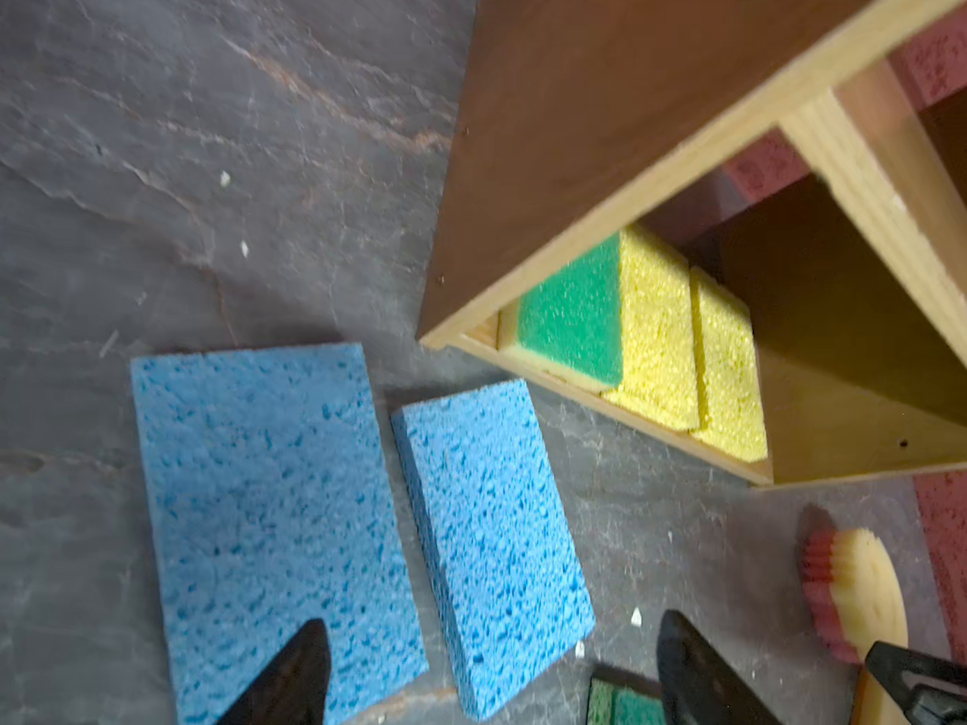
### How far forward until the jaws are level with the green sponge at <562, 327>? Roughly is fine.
6 inches.

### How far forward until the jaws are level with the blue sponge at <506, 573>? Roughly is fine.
4 inches.

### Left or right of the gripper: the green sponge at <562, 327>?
Right.

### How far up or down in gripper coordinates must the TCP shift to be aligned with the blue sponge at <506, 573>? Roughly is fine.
3 inches down.

